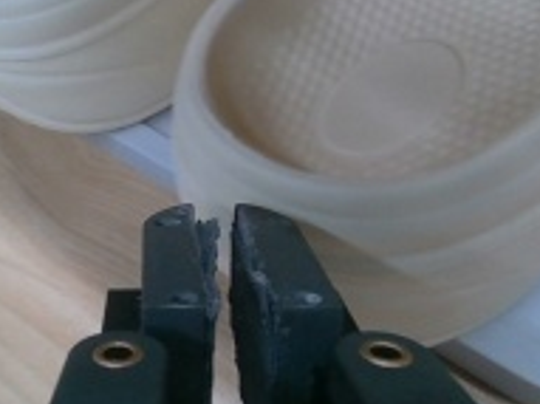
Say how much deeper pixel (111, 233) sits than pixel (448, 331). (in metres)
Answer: 0.048m
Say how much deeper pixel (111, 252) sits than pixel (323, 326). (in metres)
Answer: 0.102m
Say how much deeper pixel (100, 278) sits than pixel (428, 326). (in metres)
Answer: 0.048m
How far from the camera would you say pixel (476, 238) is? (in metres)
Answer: 0.112m
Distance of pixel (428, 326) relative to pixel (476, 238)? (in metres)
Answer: 0.022m
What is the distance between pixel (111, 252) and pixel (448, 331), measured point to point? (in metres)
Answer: 0.094m
